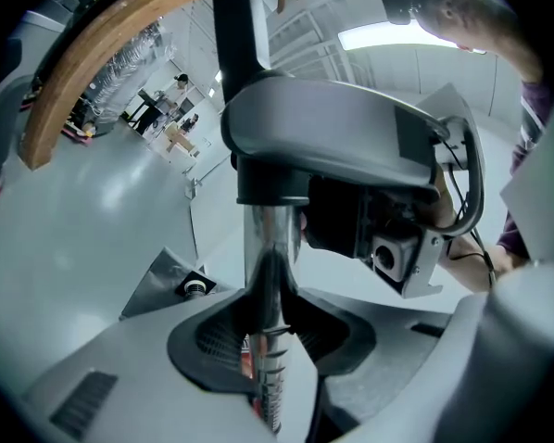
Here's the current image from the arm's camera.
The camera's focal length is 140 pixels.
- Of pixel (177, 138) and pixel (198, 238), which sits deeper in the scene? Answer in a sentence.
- Of pixel (177, 138) and pixel (198, 238), the one farther from the camera is pixel (177, 138).
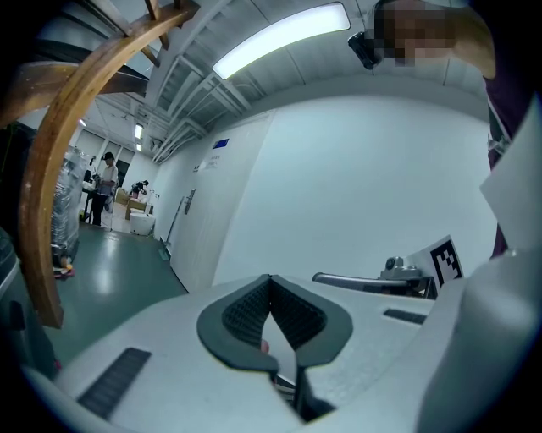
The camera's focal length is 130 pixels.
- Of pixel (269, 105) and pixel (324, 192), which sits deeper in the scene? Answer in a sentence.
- Of pixel (269, 105) and pixel (324, 192), the one farther from the camera is pixel (269, 105).
